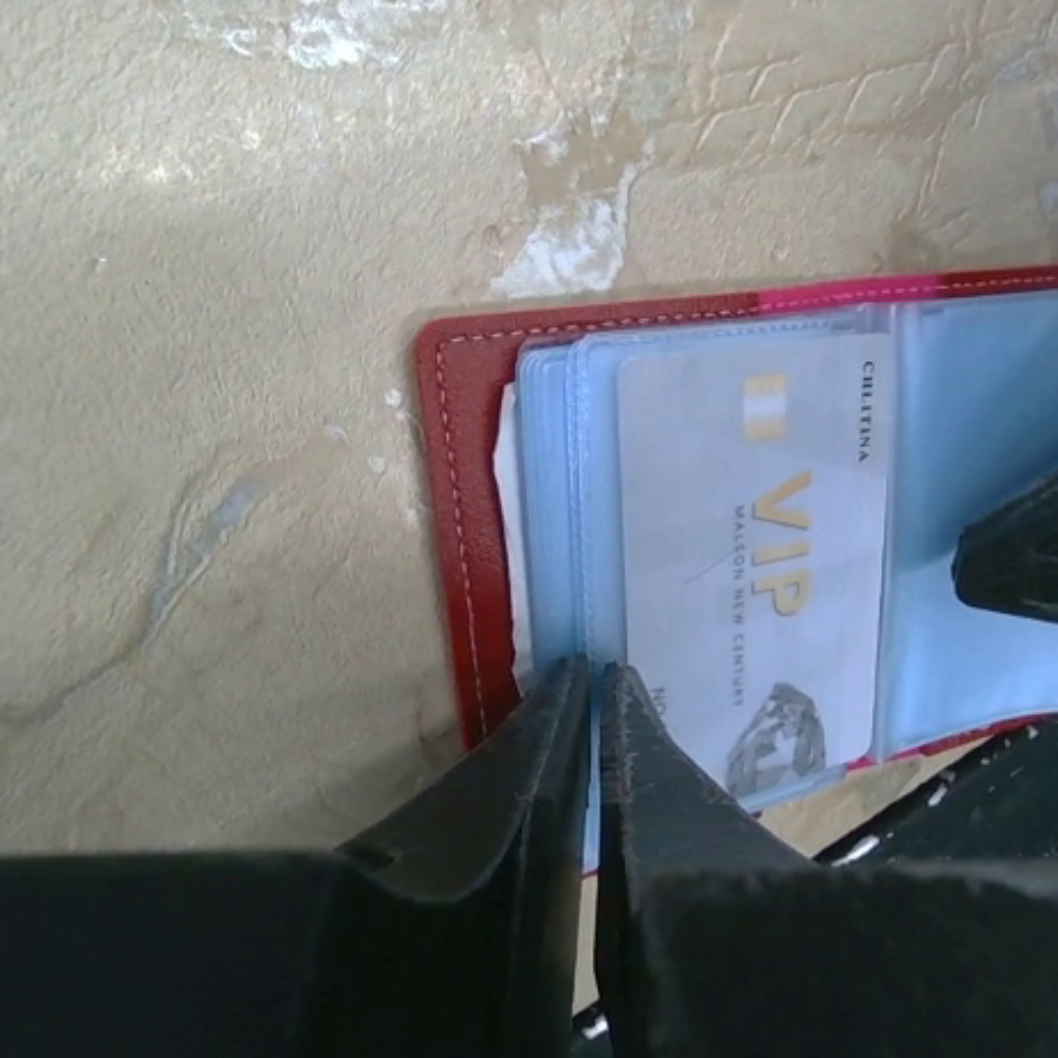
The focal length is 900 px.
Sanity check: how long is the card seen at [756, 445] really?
3.3 inches
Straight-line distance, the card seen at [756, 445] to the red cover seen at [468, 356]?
2.0 inches
